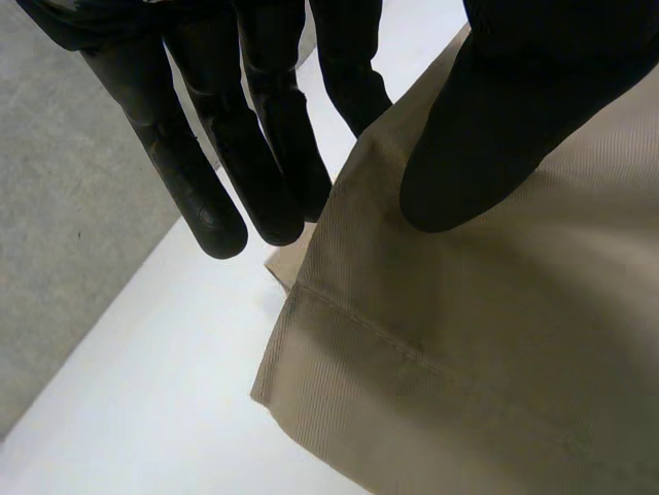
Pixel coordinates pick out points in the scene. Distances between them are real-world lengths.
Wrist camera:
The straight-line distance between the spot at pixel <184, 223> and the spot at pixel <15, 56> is 302 millimeters.
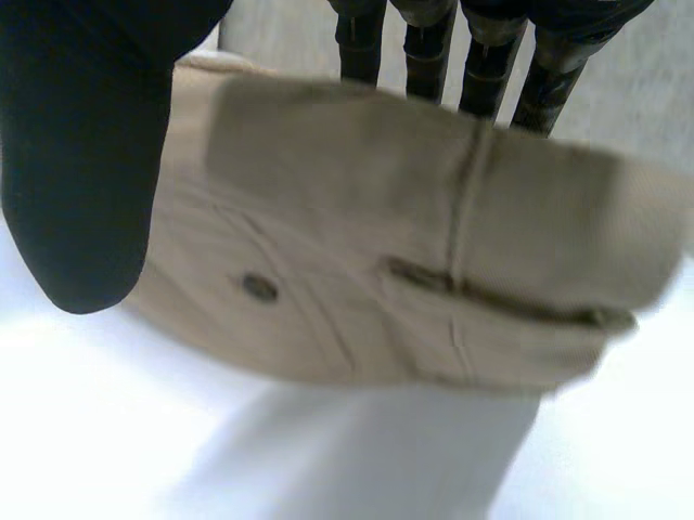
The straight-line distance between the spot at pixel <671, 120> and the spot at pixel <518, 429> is 449 millimeters.
